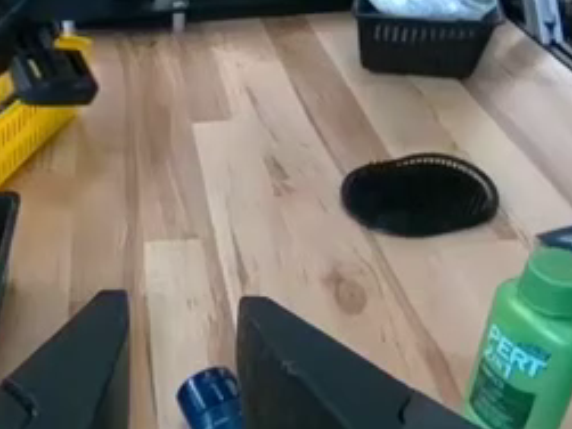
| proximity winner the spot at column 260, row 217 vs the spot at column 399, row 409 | spot at column 399, row 409 |
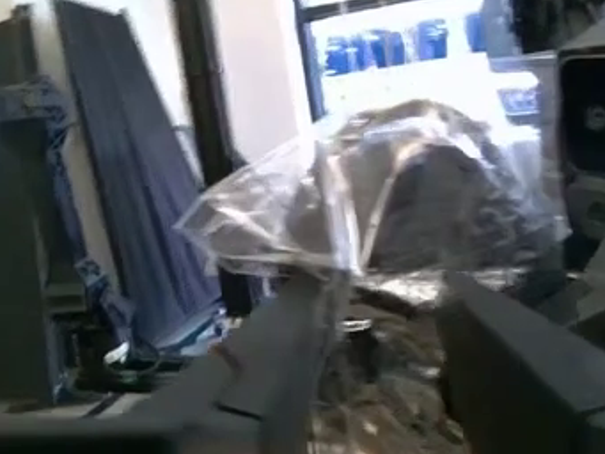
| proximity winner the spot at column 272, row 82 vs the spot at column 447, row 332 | spot at column 447, row 332 |
